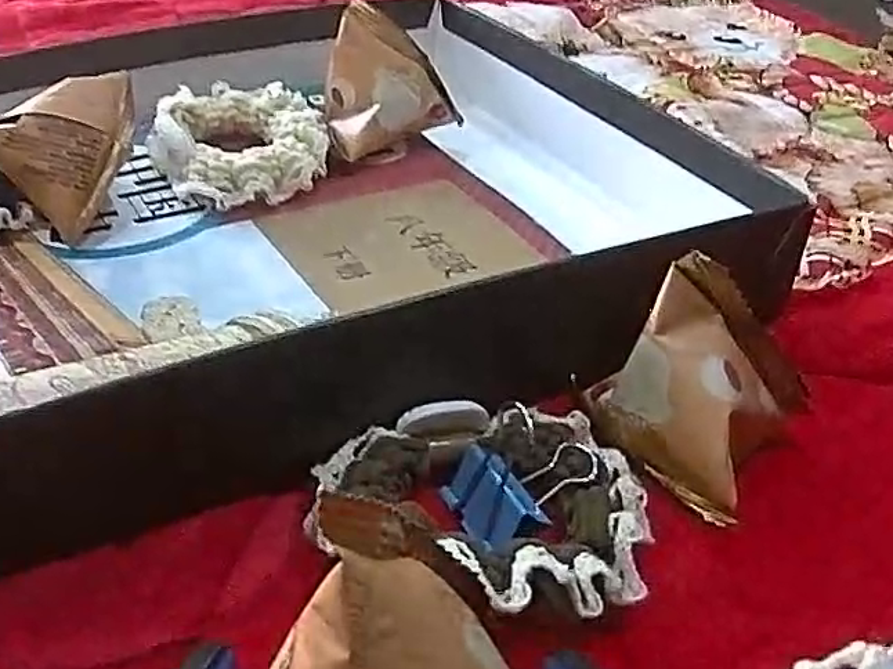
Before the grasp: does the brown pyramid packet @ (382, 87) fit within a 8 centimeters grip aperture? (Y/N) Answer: Y
